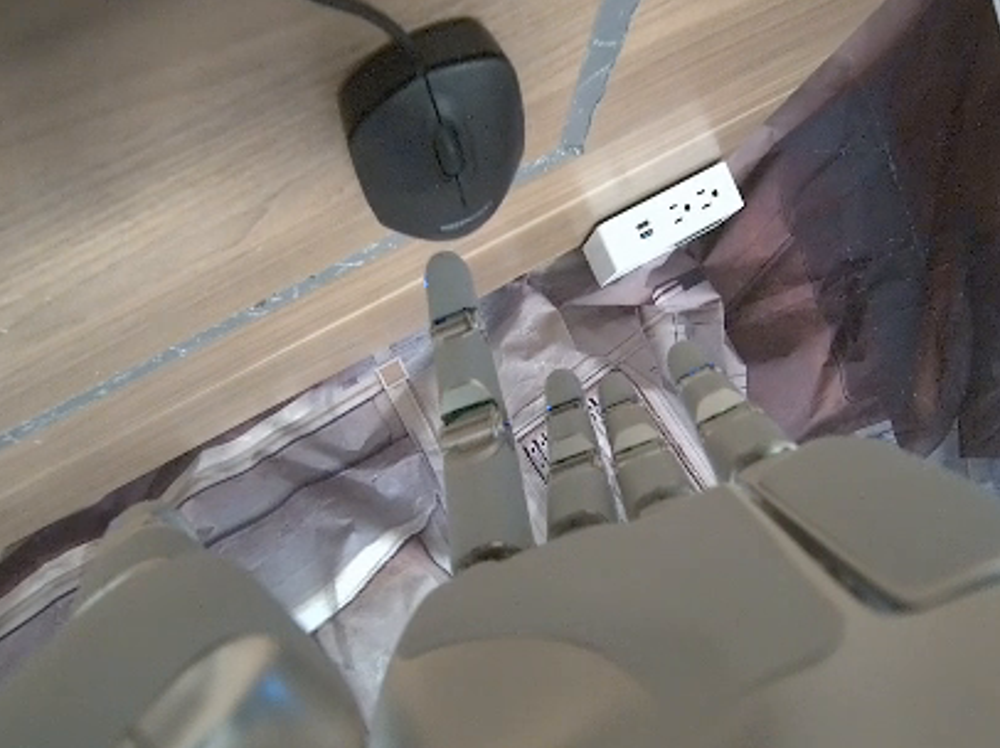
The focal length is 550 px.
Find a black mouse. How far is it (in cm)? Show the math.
Pixel: (429, 99)
Opposite edges: (352, 161), (520, 105)
Apparent size = √((520 - 352)² + (161 - 105)²) = 177 px
Actual size ≈ 5.3 cm
Distance from the camera = focal length · actual size / apparent size = 550 · 5.3 / 177 = 16.5 cm
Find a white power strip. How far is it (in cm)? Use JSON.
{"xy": [685, 207], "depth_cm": 50.8}
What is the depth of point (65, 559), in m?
0.520
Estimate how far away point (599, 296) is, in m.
0.577
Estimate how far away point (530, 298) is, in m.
0.565
